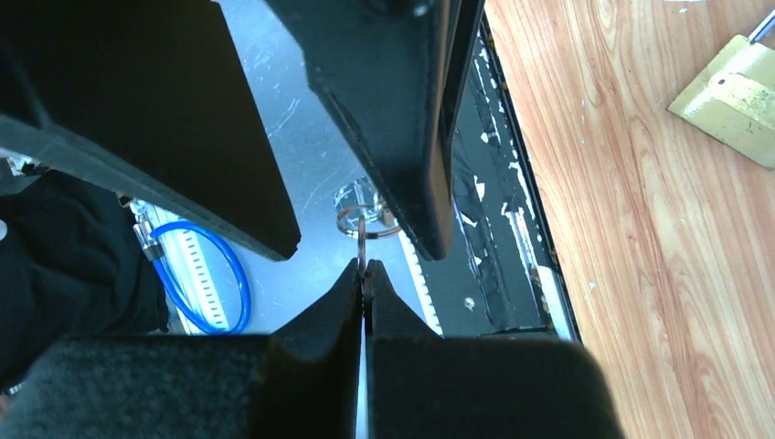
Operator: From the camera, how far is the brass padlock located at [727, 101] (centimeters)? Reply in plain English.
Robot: Roughly 22.8 centimetres from the viewpoint.
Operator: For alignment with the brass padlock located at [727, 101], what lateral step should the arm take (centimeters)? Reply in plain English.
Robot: It comes to 20.6 centimetres right.
